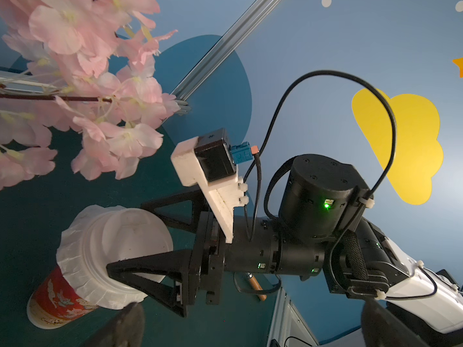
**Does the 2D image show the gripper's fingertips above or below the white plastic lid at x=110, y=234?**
below

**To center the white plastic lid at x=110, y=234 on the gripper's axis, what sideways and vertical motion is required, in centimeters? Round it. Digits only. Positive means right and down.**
[-15, 6]

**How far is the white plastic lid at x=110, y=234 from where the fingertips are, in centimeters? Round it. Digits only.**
19

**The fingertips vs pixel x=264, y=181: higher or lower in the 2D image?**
lower

